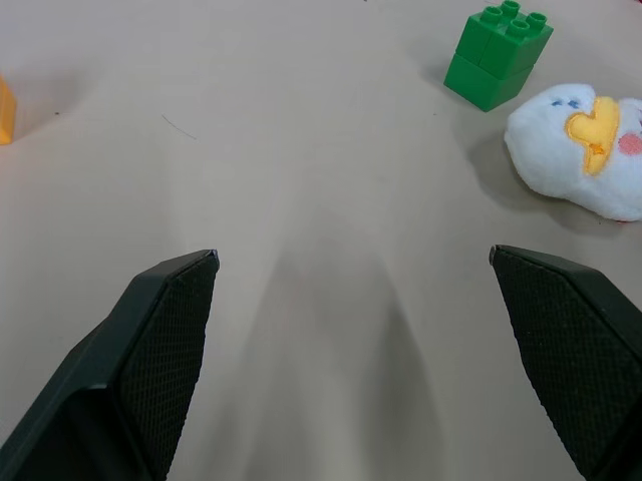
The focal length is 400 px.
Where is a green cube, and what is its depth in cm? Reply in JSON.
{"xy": [500, 56], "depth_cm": 19.7}
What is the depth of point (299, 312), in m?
0.139
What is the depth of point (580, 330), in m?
0.068
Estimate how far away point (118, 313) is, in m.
0.067
